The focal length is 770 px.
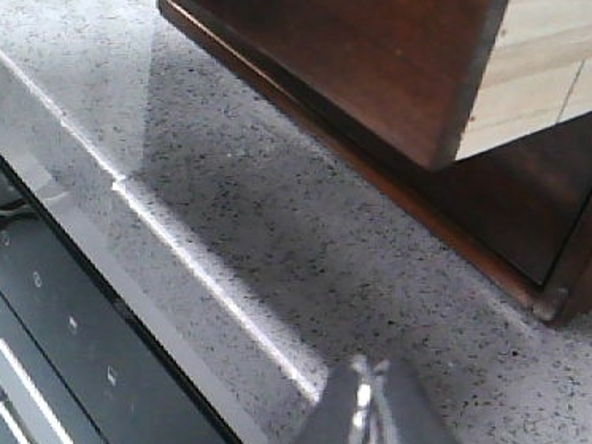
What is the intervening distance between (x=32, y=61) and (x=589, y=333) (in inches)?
12.81

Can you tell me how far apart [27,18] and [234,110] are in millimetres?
143

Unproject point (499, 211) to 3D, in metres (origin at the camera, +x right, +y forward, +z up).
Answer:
(0.092, 0.346, 0.005)

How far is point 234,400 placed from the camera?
325mm

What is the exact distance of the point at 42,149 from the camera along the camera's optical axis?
42.2 cm

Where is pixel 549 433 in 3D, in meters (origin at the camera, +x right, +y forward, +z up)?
(0.096, 0.290, -0.081)

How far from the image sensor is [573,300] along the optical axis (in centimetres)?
33.4

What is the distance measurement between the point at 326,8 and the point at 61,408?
0.384 m

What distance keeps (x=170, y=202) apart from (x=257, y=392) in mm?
102

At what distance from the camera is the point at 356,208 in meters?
0.390

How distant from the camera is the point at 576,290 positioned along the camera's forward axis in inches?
12.94

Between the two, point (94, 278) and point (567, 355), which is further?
point (94, 278)

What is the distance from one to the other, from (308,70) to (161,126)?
7.75 inches

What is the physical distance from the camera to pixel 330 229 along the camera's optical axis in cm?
37.1

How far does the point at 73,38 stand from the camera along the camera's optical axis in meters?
0.477

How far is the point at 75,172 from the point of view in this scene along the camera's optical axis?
1.306 feet

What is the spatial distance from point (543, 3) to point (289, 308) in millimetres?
169

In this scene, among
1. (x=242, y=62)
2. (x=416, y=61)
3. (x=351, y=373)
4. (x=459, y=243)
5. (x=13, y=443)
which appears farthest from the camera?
(x=13, y=443)

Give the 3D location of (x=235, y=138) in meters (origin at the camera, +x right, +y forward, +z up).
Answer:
(-0.032, 0.421, 0.045)

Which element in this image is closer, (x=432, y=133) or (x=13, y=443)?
(x=432, y=133)

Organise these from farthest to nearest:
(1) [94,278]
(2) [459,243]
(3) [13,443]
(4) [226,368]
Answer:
(3) [13,443] → (1) [94,278] → (2) [459,243] → (4) [226,368]

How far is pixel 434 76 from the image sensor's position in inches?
7.77

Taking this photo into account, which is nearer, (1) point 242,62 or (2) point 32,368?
(1) point 242,62
